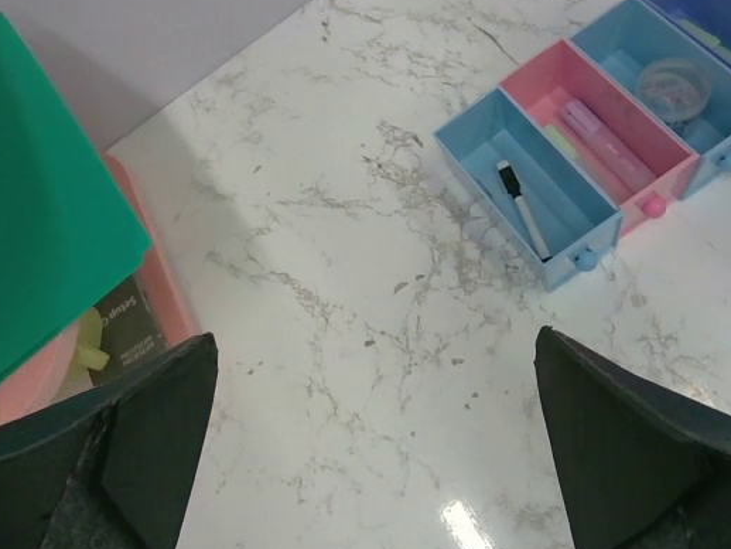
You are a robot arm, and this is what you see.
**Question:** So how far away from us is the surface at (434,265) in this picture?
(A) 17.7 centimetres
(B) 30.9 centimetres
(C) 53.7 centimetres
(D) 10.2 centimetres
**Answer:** C

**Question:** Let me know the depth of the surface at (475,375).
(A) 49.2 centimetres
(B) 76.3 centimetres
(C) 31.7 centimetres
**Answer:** A

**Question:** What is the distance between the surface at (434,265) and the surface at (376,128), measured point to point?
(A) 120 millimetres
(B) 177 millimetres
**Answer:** B

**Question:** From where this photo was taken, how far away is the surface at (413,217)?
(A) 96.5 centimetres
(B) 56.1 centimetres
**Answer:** B

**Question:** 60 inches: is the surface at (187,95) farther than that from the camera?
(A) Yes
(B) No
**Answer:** B

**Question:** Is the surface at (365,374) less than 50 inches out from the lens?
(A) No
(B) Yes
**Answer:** B

